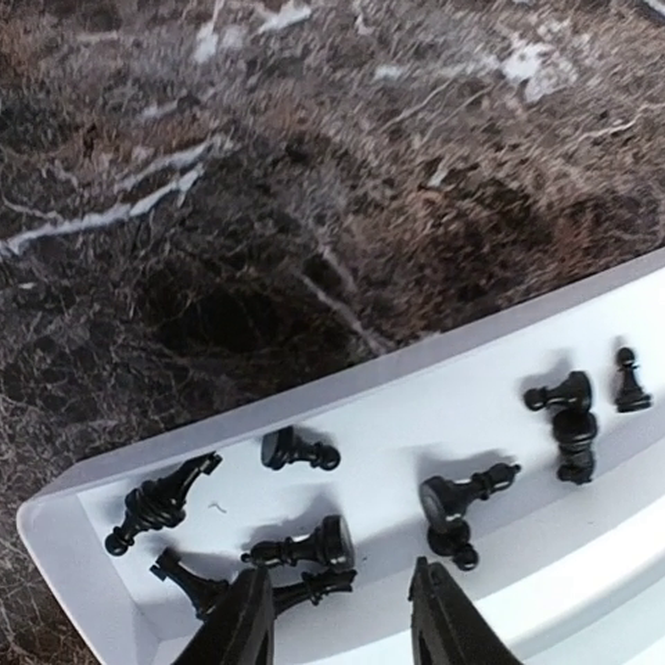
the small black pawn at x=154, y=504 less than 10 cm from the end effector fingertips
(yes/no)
Yes

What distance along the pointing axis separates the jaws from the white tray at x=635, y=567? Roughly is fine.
5 cm

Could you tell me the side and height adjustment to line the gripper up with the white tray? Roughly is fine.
14 cm right, 8 cm down

